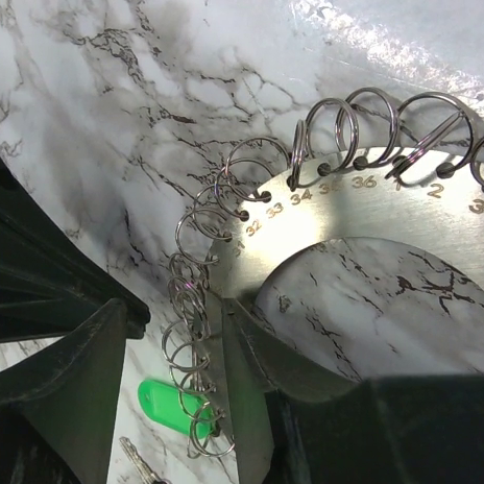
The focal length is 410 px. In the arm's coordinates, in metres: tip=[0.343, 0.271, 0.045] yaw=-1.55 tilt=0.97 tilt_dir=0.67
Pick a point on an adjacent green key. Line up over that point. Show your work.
Adjacent green key: at (160, 396)
Going straight down, the gripper lands at: (221, 291)
Offset right in the image: about -0.040 m
Offset up in the image: about -0.062 m
Image right, in the arm's axes = (cos(yaw), sin(yaw)) = (cos(-1.55), sin(-1.55)) = (0.021, -1.000)
Image up, in the arm's axes = (-sin(yaw), cos(yaw)) = (1.000, 0.021)
Move = offset right * image right + offset up * image up = -0.040 * (0.021, -1.000) + (-0.062) * (1.000, 0.021) = (-0.063, 0.039) m
Target = tip + move = (0.343, 0.271) + (-0.063, 0.039) = (0.280, 0.310) m
Distance to move = sqrt((-0.063)^2 + 0.039^2) = 0.074 m
Lined up already (within 0.02 m)? 0.074 >= 0.02, so no
